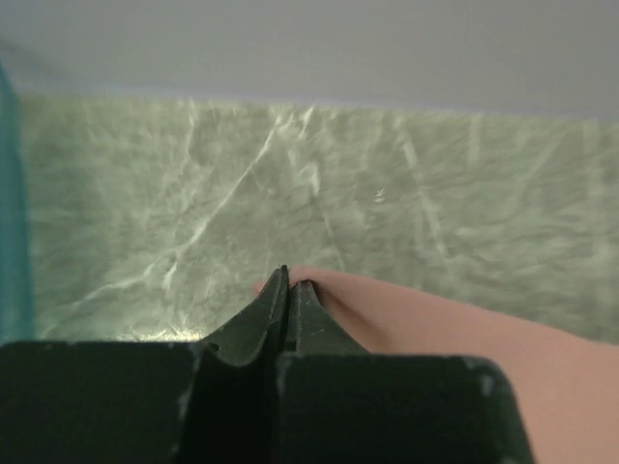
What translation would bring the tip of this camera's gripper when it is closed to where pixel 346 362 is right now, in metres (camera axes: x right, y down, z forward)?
(0.009, -0.007, -0.116)

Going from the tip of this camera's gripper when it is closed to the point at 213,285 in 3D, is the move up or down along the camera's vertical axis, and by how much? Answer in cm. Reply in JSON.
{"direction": "down", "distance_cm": 2.1}

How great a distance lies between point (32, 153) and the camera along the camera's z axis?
28.7 cm

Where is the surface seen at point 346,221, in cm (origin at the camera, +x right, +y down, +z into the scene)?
(3.3, -1.1, 32.8)

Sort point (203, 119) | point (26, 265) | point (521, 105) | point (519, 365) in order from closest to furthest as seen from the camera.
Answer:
point (519, 365)
point (26, 265)
point (203, 119)
point (521, 105)

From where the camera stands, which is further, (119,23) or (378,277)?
(378,277)

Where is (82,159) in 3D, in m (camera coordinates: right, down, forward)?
(-0.176, -0.058, 0.294)

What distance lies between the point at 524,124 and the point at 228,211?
33.0 cm

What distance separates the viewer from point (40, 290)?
0.262 m

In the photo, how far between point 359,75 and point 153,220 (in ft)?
0.693

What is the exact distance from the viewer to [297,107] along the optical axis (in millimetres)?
349

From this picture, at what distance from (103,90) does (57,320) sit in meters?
0.186

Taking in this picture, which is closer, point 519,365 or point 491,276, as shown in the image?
point 519,365

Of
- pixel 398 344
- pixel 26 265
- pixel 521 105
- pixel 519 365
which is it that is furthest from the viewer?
pixel 521 105

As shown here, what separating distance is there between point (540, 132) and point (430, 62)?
17.6cm

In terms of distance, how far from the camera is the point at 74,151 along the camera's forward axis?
0.964 ft

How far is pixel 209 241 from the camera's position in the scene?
0.978ft

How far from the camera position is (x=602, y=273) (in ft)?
1.226

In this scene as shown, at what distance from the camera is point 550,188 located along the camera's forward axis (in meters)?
0.389

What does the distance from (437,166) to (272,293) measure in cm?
29.6

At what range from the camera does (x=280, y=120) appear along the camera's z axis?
0.341m

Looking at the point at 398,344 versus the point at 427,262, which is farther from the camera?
the point at 427,262

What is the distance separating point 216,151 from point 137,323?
0.491 feet

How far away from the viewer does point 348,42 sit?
0.288 meters

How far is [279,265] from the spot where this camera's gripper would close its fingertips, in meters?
0.156

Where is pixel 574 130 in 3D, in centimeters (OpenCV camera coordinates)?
(29.9, -11.6, 42.0)

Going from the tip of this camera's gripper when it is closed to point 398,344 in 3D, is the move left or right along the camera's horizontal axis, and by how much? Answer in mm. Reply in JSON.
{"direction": "right", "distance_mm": 55}
